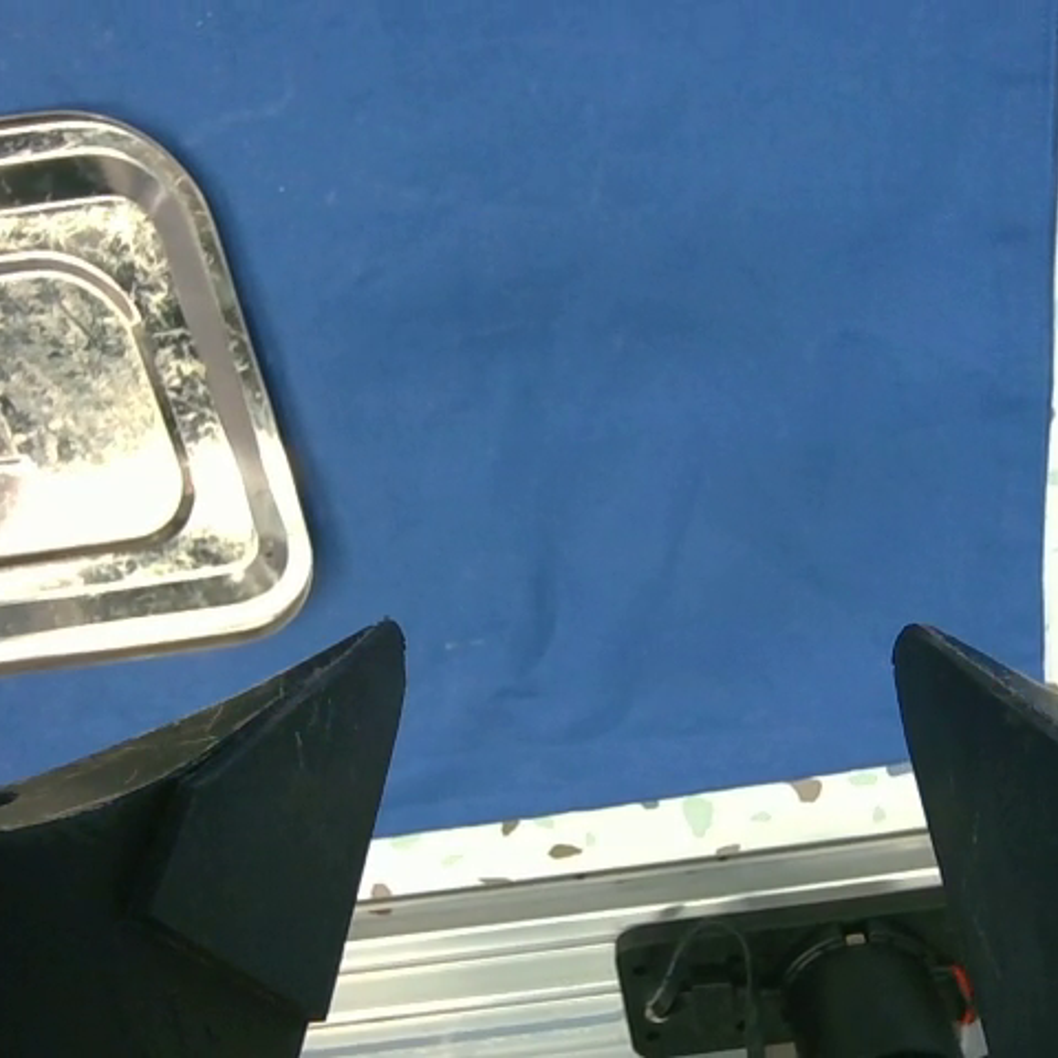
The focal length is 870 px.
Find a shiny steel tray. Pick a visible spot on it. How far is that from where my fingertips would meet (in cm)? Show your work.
Where the fingertips would meet: at (648, 647), depth ≈ 14.9 cm
Shiny steel tray: at (122, 512), depth ≈ 28.4 cm
Ahead = object depth - fingertip depth = 28.4 - 14.9 = 13.5 cm
Right of the fingertips ≈ -17.6 cm
Down from the fingertips ≈ -2.8 cm
Distance = √(ahead² + right² + down²) = √(13.5² + (-17.6)² + (-2.8)²) = 22.4 cm
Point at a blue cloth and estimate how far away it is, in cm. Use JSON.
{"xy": [646, 303], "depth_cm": 26.5}
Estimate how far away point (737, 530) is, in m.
0.29
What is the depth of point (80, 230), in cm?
25.1
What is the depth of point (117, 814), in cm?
7.1
